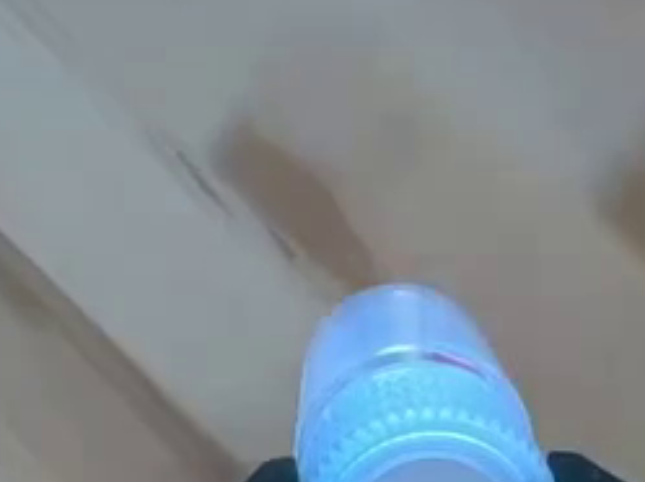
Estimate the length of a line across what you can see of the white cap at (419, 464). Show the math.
Actual size ≈ 2.7 cm
Edges: (301, 475), (541, 453)
Apparent size = √((541 − 301)² + (475 − 453)²) = 241 px
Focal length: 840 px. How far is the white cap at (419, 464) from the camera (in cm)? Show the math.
Depth = focal length × actual size ÷ apparent size = 840 × 2.7 ÷ 241 = 9.4 cm
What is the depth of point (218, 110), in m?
0.170
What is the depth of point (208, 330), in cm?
17.9
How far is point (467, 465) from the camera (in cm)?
9.2
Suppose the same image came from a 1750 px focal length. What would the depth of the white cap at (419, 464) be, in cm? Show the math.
Depth = focal length × actual size ÷ apparent size = 1750 × 2.7 ÷ 241 = 19.6 cm
